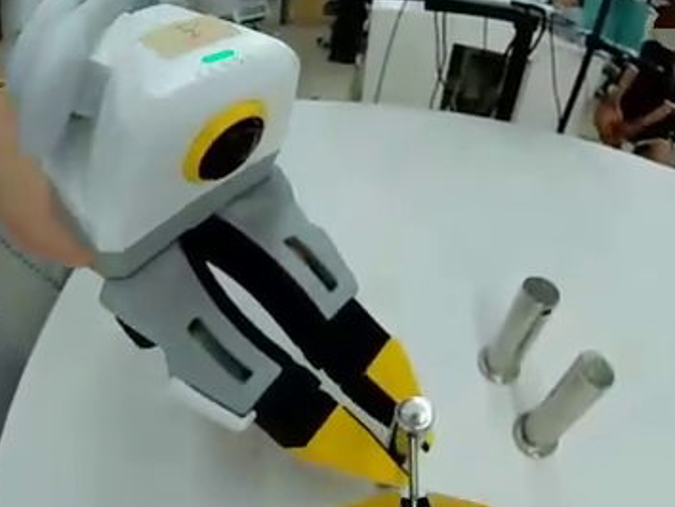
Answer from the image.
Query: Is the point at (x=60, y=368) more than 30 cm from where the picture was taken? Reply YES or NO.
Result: NO.
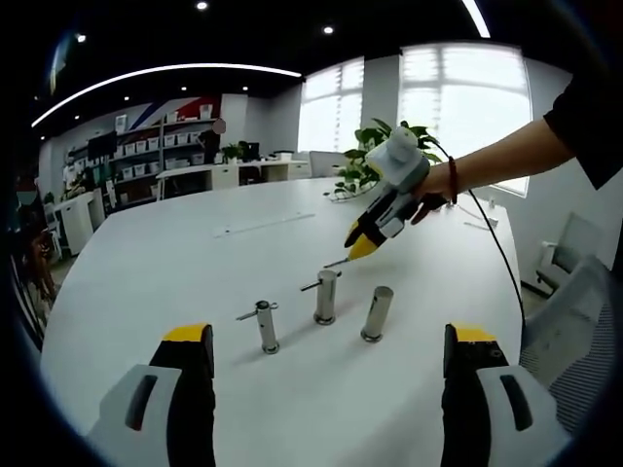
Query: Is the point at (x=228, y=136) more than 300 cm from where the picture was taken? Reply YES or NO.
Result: YES.
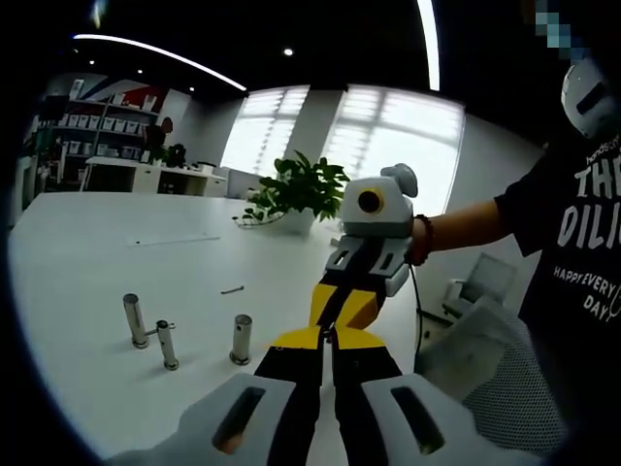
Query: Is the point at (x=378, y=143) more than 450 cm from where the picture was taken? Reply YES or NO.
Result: NO.
